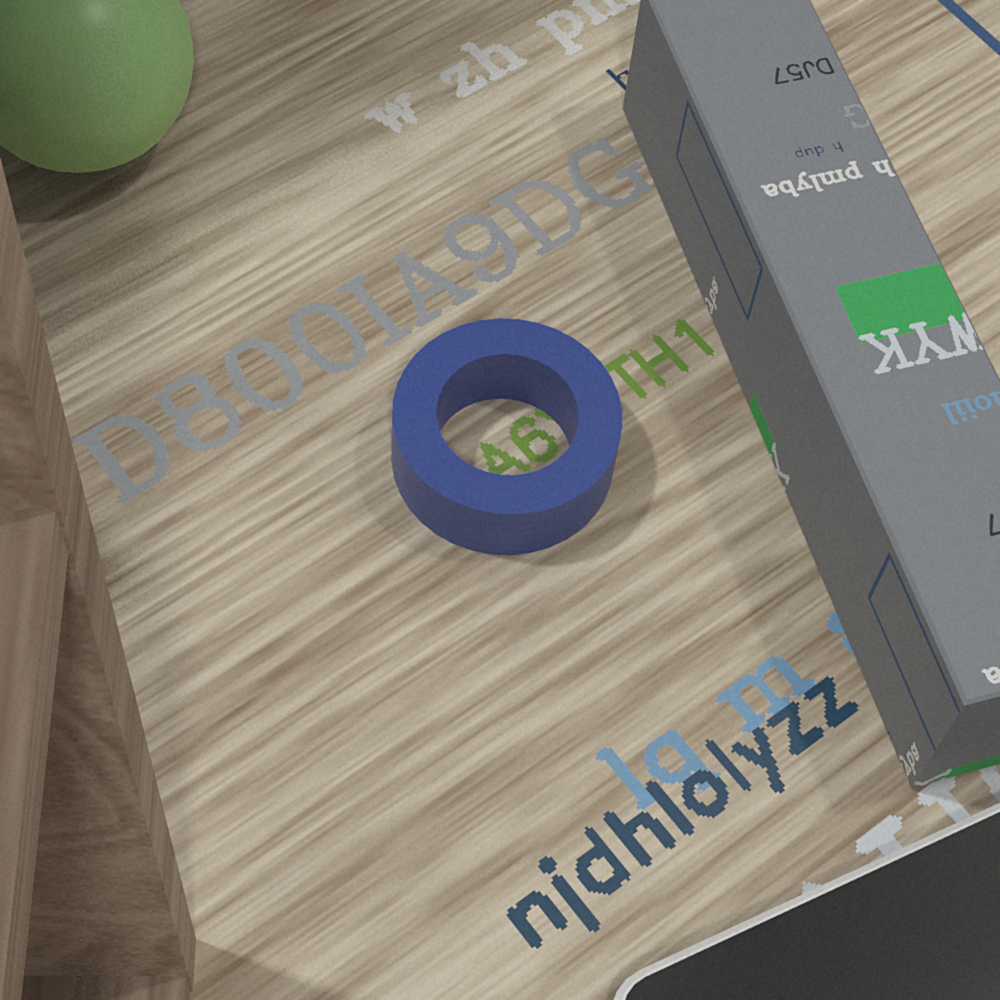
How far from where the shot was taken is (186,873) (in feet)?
1.334

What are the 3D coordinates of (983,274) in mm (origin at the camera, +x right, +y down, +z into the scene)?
(121, -56, 495)

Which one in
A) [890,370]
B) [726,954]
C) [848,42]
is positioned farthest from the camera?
[848,42]

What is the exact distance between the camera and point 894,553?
0.403 meters

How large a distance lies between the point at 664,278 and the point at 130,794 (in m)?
0.233

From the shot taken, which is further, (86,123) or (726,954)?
(86,123)

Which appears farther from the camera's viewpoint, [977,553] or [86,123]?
[86,123]

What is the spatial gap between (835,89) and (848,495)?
10.4 centimetres

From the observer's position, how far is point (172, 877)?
0.353 meters

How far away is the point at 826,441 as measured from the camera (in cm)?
42.6

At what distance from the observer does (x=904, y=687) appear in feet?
1.361

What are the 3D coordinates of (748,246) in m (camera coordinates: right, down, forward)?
(0.056, -0.057, 0.446)

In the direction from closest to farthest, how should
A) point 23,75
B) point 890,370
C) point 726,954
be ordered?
point 726,954, point 890,370, point 23,75

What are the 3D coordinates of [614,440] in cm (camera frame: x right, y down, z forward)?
(2.6, -1.3, 44.2)

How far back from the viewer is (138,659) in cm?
43.0

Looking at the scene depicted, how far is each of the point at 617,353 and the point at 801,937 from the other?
0.490ft

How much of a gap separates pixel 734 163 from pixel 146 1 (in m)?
0.141

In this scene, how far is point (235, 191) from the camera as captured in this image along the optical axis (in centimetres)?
49.4

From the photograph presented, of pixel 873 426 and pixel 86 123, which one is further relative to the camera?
pixel 86 123

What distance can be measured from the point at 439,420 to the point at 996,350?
0.456ft

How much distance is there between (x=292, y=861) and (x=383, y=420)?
0.109 m

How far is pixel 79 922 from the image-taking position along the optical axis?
356mm

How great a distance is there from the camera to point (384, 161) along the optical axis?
1.647 ft
